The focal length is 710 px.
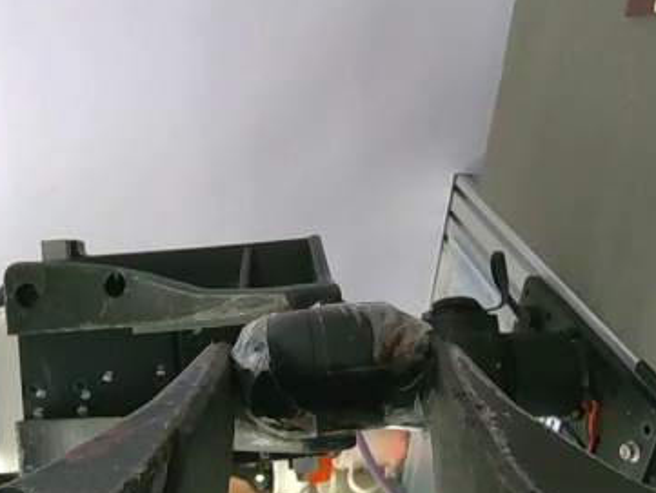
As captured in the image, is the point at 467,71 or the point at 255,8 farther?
the point at 467,71

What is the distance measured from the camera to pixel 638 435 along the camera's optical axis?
445mm

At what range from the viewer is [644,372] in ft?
1.486

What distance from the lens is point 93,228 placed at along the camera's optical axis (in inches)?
28.64

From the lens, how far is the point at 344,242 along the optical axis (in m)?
0.785

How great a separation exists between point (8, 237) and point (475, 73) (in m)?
0.497

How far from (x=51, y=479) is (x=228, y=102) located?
2.106 ft

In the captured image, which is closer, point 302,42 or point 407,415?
point 407,415

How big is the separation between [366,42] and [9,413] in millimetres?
538

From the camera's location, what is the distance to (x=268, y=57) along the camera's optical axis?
685 millimetres

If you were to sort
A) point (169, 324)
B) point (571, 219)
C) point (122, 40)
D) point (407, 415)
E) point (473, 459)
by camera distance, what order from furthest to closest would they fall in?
point (122, 40)
point (571, 219)
point (169, 324)
point (407, 415)
point (473, 459)

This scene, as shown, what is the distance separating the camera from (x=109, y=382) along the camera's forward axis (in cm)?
23.0

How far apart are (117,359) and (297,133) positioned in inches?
20.31

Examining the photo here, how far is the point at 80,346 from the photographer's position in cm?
23.0

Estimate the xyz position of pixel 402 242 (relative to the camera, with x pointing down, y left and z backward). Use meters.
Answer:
(-0.004, -0.084, -0.800)

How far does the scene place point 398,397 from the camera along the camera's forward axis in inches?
5.20

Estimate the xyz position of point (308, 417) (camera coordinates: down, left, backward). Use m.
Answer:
(0.031, 0.004, -0.131)

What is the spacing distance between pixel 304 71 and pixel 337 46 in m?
0.040

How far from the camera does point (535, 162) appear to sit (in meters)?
0.606

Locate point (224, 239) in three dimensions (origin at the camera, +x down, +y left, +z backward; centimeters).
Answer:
(-0.7, 10.9, -75.7)

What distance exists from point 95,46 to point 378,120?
10.97 inches

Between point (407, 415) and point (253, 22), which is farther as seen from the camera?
point (253, 22)

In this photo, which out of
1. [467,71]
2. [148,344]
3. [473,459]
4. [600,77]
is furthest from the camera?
[467,71]
